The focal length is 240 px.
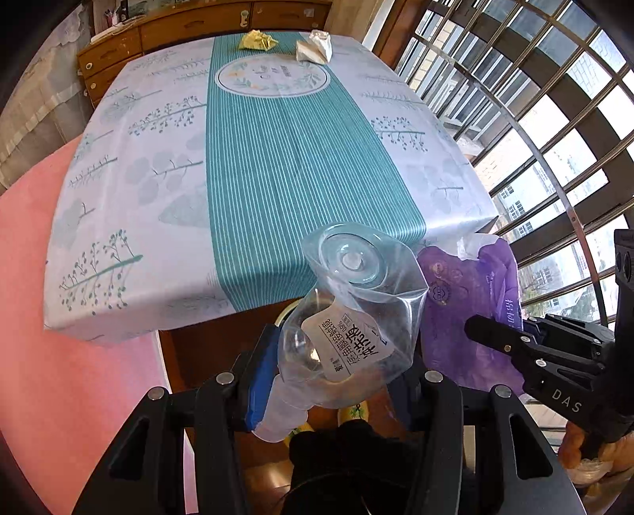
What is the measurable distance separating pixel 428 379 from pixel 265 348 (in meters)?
0.064

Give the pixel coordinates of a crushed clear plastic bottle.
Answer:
(353, 309)

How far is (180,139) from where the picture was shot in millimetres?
236

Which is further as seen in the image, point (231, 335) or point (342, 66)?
point (231, 335)

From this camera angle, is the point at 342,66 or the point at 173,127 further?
the point at 342,66

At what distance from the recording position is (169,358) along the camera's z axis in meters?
0.541

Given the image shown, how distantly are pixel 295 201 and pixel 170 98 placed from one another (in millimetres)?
305

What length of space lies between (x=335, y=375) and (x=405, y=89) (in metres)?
0.560

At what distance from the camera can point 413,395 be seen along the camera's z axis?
72 millimetres

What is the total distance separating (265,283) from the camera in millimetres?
238

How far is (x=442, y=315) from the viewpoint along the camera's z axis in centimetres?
16.1

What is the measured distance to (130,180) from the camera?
204mm

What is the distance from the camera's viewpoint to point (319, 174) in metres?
0.260

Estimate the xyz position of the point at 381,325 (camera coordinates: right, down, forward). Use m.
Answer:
(0.020, 0.020, 0.087)

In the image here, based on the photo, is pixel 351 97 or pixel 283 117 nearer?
pixel 283 117

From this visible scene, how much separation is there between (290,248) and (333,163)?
12.4 cm

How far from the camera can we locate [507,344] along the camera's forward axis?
0.122 metres

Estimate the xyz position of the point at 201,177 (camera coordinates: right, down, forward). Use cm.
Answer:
(-13.7, -10.3, 22.6)

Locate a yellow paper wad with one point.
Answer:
[258, 40]
